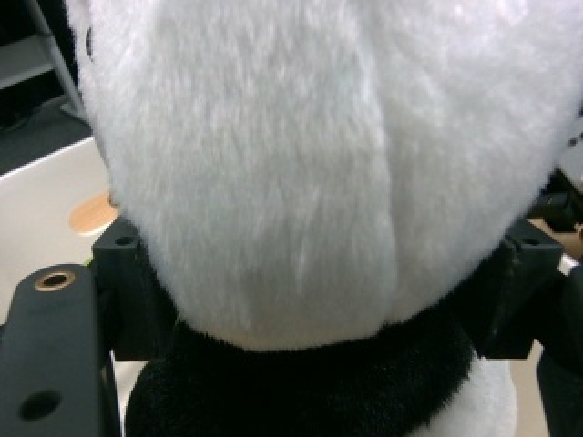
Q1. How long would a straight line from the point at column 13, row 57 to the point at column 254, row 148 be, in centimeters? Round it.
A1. 208 centimeters.

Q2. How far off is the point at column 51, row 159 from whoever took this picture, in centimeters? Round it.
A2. 22 centimeters.

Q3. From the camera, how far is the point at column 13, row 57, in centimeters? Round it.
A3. 163 centimeters.

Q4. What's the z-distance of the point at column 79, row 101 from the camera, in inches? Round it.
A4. 71 inches.

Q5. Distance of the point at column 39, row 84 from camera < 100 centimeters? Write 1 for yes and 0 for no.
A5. 0

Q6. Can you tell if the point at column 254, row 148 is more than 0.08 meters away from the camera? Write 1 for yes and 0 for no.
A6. 0

